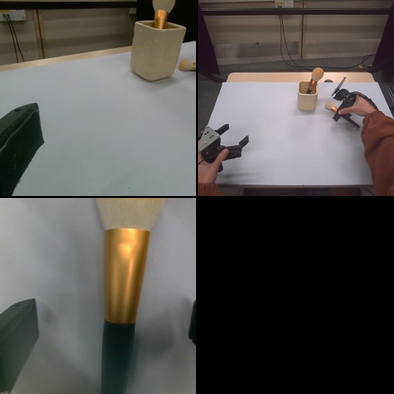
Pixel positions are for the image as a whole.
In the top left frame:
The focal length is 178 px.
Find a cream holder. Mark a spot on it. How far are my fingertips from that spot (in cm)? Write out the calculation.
Where the fingertips would meet: at (120, 110), depth ≈ 11.4 cm
Cream holder: at (157, 50), depth ≈ 33.5 cm
Forward = object depth - fingertip depth = 33.5 - 11.4 = 22.1 cm
Right of the fingertips ≈ 8.8 cm
Down from the fingertips ≈ -9.8 cm
Straight-line distance = √(forward² + right² + down²) = √(22.1² + 8.8² + (-9.8)²) = 25.7 cm
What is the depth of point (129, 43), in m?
1.981
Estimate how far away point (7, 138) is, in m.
0.065
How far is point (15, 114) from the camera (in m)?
0.078
